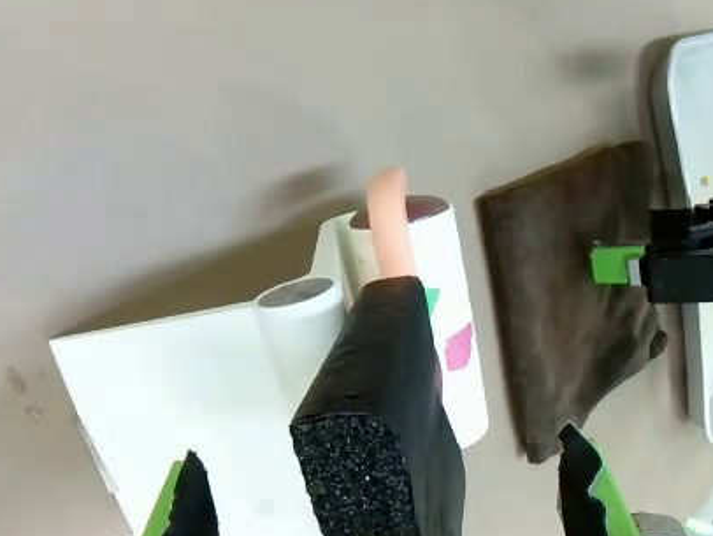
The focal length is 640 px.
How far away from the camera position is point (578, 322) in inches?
14.83

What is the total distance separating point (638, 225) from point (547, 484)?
18.8 cm

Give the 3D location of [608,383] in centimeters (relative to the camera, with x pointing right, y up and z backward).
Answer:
(16.8, -7.7, -40.0)

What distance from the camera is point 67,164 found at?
0.213 metres

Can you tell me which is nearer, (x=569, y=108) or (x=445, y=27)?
(x=445, y=27)

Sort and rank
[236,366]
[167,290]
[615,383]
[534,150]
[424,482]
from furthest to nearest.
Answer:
[615,383] → [534,150] → [167,290] → [236,366] → [424,482]

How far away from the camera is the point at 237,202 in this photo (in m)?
0.254

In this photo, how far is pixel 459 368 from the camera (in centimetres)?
25.3

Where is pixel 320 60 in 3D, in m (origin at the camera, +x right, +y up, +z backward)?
(-0.016, 0.092, -0.274)

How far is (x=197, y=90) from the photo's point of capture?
9.48 inches

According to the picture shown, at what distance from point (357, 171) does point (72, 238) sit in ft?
0.430

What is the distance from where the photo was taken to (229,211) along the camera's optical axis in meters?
0.253

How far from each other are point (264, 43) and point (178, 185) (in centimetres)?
7.2

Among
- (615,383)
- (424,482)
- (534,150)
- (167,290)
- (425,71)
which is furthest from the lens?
(615,383)

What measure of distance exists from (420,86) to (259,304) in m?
0.176

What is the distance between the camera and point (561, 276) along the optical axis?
14.30 inches

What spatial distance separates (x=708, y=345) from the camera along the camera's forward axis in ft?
1.766

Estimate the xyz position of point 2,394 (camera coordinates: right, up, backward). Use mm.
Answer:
(-126, -46, -202)

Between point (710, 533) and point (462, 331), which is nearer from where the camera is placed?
point (462, 331)

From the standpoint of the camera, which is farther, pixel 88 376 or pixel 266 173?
pixel 266 173

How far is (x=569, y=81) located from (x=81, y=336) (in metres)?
0.325

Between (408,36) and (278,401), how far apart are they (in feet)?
0.644

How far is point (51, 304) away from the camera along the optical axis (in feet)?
0.695
